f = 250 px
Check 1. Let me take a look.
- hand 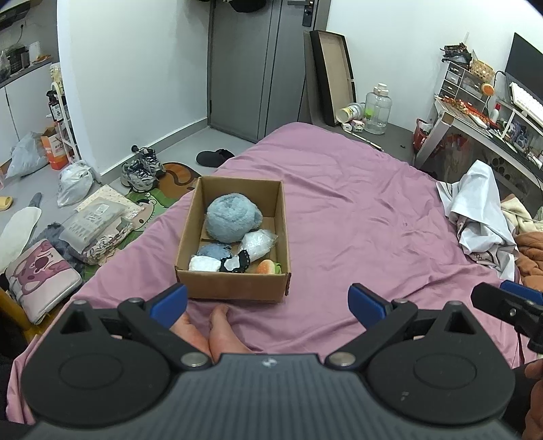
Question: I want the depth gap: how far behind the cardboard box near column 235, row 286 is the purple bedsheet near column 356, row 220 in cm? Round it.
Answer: 19 cm

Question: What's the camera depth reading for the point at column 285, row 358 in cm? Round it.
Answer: 6 cm

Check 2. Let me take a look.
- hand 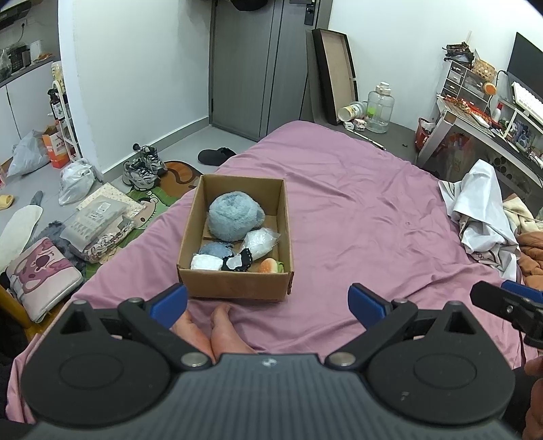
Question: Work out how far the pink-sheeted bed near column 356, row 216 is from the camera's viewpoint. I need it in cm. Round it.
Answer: 53 cm

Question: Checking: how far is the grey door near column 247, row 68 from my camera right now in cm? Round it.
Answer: 133 cm

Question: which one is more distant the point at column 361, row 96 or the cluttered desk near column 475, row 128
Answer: the point at column 361, row 96

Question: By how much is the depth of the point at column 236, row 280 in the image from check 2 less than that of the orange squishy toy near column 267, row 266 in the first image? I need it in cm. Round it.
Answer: 5 cm

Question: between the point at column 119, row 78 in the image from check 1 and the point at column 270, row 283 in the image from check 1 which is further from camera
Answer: the point at column 119, row 78 in the image from check 1

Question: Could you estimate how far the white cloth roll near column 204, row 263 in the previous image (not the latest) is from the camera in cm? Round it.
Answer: 36 cm

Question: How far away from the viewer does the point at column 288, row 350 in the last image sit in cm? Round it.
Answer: 33 cm

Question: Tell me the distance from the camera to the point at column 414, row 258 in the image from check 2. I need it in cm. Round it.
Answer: 45 cm

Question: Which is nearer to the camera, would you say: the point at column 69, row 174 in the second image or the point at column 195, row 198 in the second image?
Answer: the point at column 195, row 198 in the second image

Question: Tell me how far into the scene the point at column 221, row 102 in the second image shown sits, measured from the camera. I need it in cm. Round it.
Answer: 159 cm

